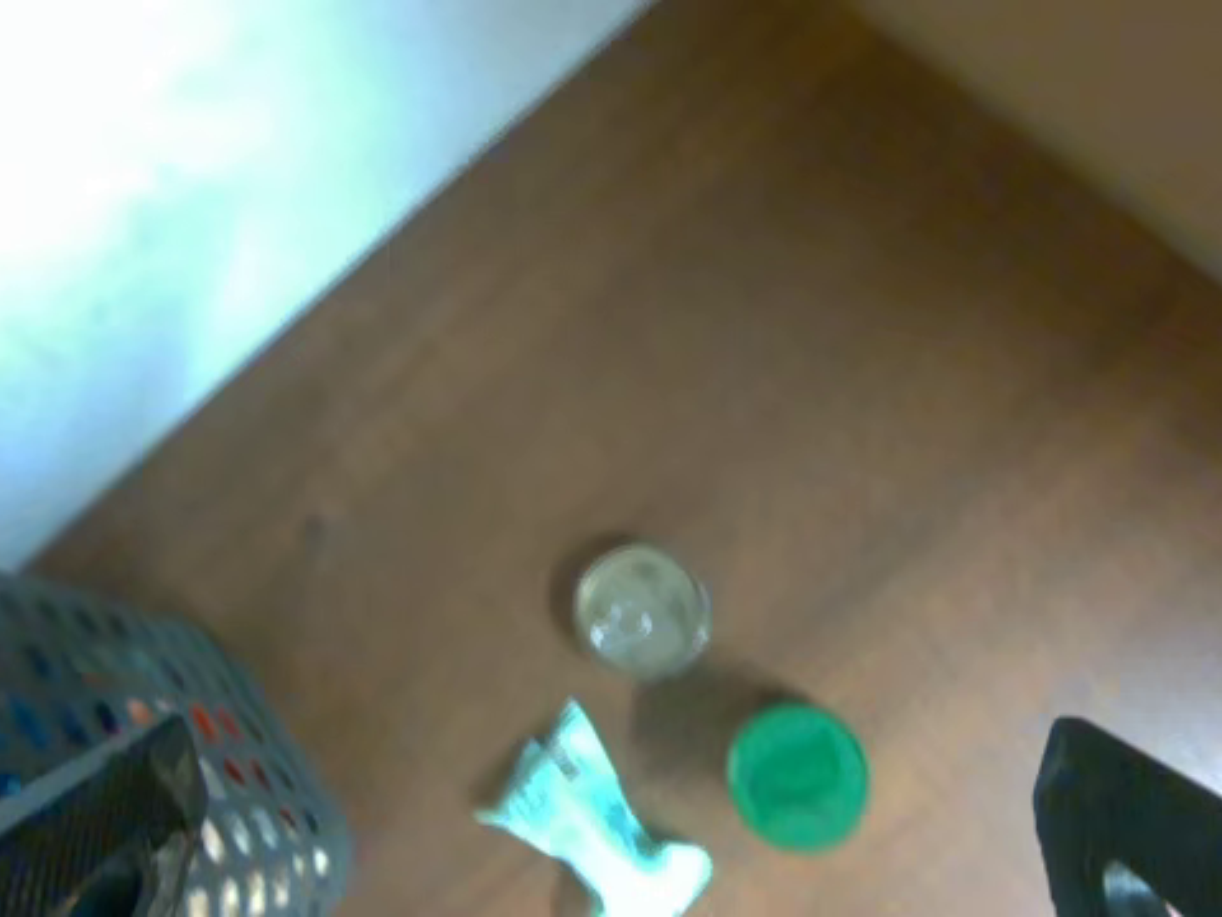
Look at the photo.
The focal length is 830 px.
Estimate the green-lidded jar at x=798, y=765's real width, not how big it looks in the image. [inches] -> Approximately 2.5 inches.
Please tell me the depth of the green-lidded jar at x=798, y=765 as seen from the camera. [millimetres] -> Approximately 389 millimetres.
